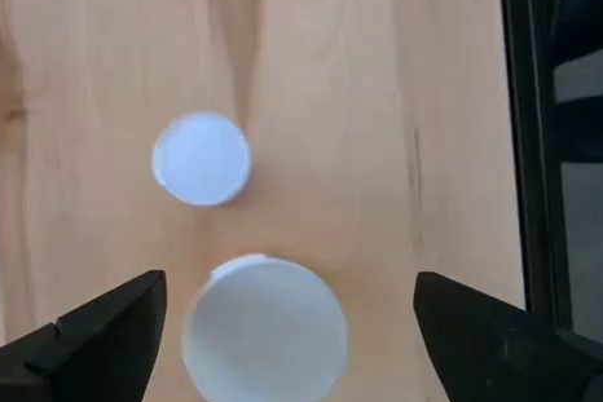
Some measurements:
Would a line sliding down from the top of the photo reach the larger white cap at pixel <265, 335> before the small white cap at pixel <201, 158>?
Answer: No.
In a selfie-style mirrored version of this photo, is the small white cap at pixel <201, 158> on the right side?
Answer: Yes.
